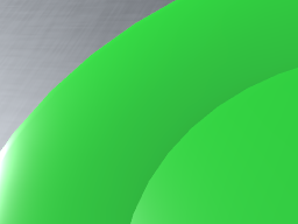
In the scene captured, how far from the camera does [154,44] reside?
195 mm

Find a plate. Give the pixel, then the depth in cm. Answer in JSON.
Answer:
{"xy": [279, 160], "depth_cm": 15.2}

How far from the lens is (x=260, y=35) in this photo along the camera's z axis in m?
0.185

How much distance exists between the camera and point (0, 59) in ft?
0.809

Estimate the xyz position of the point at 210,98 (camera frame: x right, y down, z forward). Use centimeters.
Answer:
(2.0, -0.4, 17.7)

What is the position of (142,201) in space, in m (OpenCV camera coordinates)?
(-0.002, 0.026, 0.158)

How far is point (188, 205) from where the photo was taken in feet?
0.498

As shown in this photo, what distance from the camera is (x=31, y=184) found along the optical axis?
0.166m

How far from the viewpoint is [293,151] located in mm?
153

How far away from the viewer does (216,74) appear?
181 millimetres

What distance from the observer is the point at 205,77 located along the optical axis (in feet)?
0.596
